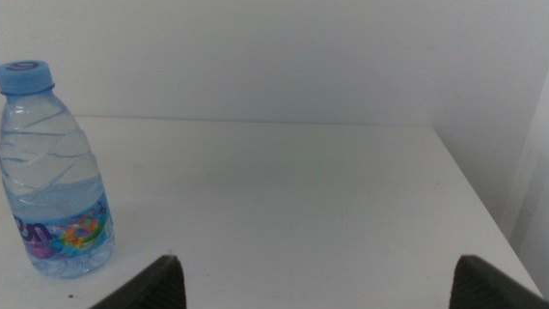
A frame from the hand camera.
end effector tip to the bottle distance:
10 inches.
